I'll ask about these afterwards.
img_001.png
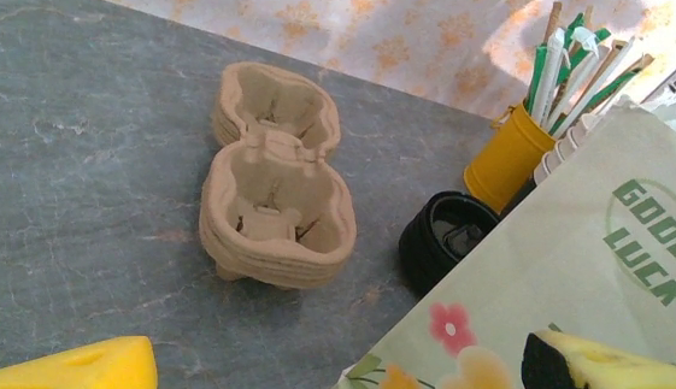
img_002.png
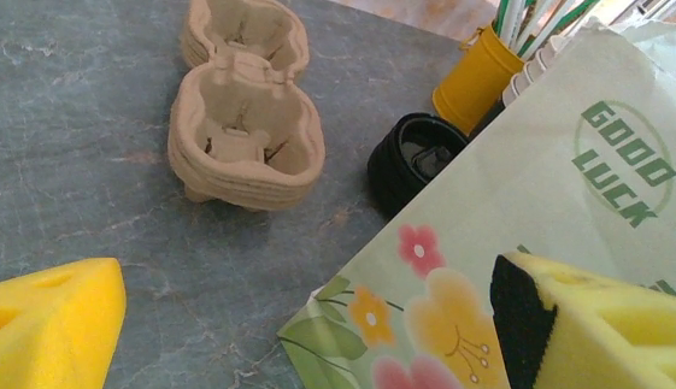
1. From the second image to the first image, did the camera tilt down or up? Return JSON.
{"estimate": "up"}
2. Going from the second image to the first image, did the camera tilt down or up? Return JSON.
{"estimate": "up"}
